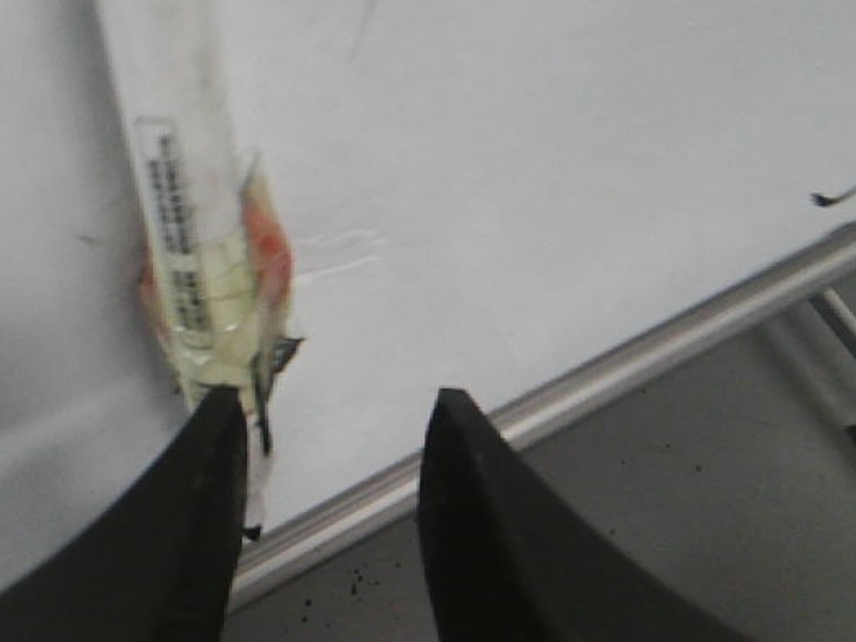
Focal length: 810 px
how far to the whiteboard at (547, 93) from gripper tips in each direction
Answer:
4.6 cm to the right; 3.5 cm up; 7.6 cm forward
